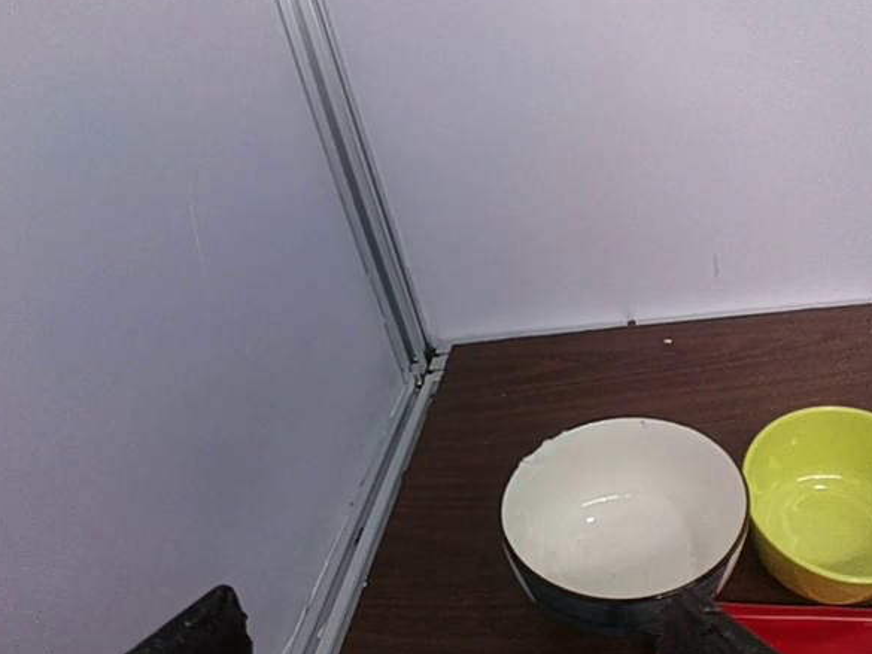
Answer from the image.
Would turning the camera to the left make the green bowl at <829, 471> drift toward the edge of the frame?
Yes.

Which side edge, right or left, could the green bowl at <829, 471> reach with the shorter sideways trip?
Right.

